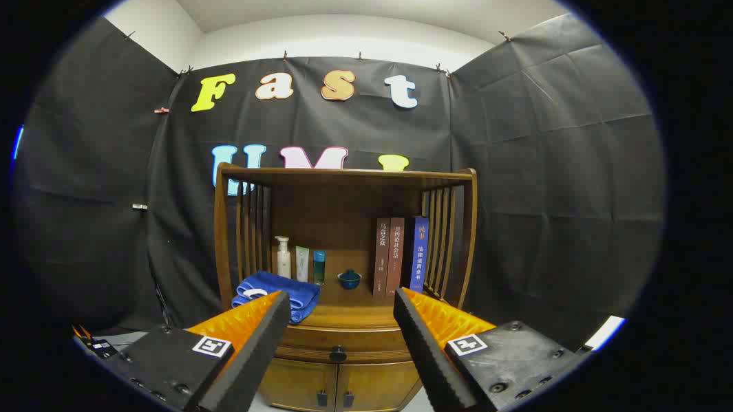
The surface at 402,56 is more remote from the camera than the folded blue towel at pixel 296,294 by 0.85 metres.
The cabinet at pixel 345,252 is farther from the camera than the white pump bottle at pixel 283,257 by 0.12 metres.
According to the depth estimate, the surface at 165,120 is 0.94 metres from the camera.
